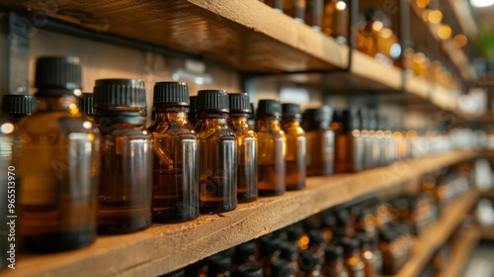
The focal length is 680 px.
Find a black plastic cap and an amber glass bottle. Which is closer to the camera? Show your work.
Black plastic cap: at (120, 93), depth ≈ 36.4 cm
Amber glass bottle: at (57, 163), depth ≈ 32.5 cm
Compare the depths: 32.5 < 36.4
Answer: amber glass bottle
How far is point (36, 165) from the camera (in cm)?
32.4
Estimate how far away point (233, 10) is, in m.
0.457
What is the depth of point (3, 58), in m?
0.475
